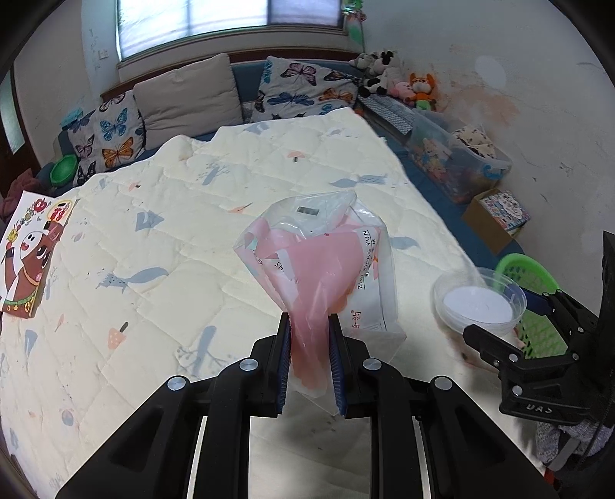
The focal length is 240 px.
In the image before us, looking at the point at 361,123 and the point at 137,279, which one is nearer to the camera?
the point at 137,279

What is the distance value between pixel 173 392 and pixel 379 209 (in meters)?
0.28

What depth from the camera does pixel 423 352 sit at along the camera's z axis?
0.592 ft

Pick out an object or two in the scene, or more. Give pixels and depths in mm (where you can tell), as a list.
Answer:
- cartoon picture book (30, 250)
- cream quilt (185, 215): 264 mm

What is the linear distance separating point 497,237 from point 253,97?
4.709 ft

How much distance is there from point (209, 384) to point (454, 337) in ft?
0.70

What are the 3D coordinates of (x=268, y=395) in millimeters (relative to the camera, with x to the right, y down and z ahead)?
(-12, 42, 65)

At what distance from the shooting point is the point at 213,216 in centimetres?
26.4

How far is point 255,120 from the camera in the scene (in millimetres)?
1161

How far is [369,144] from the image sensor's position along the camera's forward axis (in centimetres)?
36.9

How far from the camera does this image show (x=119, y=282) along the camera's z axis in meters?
0.20

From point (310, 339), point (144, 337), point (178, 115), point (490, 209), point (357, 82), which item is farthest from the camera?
point (357, 82)

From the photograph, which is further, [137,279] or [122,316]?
[137,279]

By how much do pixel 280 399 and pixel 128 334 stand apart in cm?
19.6

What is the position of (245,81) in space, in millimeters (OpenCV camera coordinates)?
(-360, -1057, 1068)

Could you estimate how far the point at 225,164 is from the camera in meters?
0.33

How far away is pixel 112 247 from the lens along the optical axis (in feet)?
0.76

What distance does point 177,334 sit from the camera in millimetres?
179
